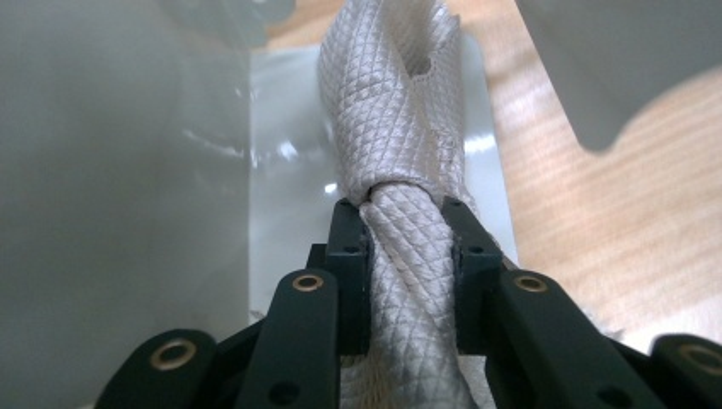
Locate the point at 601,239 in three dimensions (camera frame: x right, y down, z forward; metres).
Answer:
(0.077, 0.011, 0.117)

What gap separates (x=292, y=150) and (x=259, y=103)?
0.023 m

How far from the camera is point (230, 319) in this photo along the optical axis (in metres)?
0.116

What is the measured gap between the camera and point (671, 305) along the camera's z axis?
0.363 ft

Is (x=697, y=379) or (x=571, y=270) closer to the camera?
(x=697, y=379)

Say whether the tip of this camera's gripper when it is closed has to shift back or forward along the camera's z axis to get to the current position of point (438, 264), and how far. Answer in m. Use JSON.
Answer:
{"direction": "back", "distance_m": 0.033}

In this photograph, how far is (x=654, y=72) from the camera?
131 mm

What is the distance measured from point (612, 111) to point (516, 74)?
0.115 feet

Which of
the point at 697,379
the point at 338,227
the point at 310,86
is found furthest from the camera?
the point at 310,86

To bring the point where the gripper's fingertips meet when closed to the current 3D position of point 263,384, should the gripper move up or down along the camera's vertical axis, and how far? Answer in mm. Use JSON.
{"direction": "down", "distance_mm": 17}

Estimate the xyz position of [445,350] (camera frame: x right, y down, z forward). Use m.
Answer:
(0.016, 0.027, 0.070)

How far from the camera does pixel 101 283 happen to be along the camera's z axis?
0.122 meters

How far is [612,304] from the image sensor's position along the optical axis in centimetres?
11.2

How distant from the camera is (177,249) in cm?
12.3

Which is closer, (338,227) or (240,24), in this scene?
(338,227)

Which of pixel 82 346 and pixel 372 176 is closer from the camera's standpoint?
pixel 372 176

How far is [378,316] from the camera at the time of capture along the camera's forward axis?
0.076 meters

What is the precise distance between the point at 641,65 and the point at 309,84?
0.120 meters

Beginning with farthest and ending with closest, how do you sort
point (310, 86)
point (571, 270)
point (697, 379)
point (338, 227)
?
point (310, 86) → point (571, 270) → point (338, 227) → point (697, 379)

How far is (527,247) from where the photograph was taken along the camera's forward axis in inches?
4.62

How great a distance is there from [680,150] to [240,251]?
15.0 cm

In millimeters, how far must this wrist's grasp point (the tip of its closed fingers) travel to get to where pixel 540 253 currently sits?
48

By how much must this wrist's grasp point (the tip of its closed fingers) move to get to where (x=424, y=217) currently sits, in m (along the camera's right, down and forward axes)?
(0.005, -0.005, -0.027)

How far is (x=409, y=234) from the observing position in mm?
84

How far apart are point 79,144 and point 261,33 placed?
0.258ft

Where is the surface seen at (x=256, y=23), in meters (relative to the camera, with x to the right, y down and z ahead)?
(-0.041, -0.071, 0.145)

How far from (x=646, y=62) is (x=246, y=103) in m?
0.146
